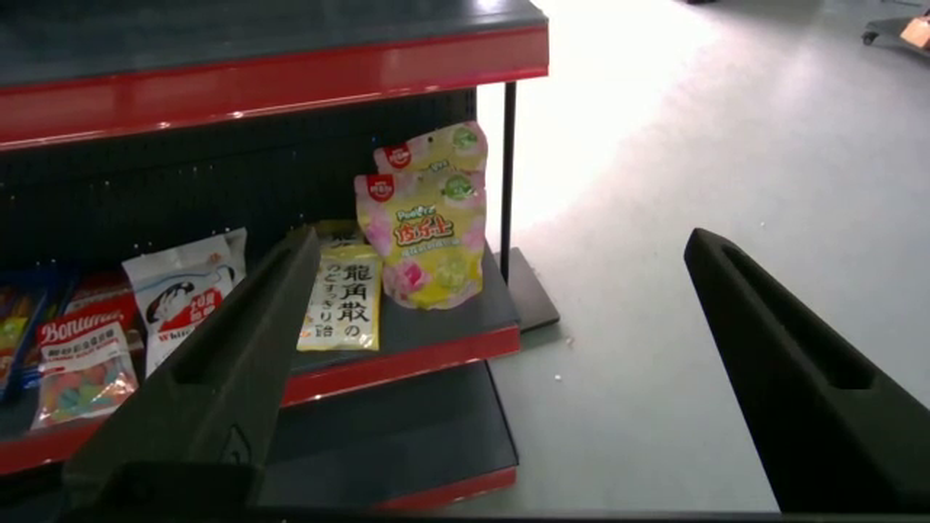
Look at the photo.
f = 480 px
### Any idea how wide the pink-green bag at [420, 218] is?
approx. 15.5cm

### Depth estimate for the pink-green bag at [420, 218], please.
approx. 64.3cm

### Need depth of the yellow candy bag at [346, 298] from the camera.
approx. 71.5cm

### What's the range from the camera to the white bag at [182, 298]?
approx. 69.0cm

